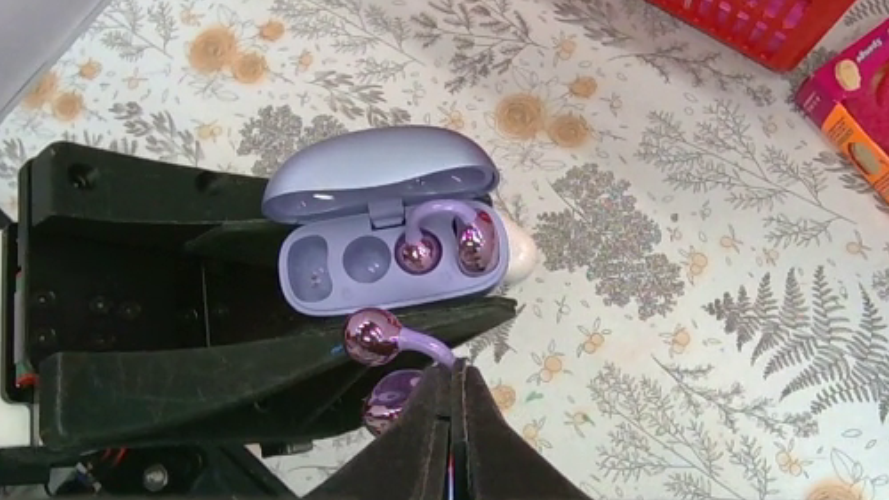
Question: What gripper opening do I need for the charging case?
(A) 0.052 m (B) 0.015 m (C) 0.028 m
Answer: (A) 0.052 m

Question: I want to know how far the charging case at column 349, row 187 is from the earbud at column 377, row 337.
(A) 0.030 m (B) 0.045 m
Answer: (B) 0.045 m

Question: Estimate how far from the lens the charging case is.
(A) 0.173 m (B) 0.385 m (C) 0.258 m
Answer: (A) 0.173 m

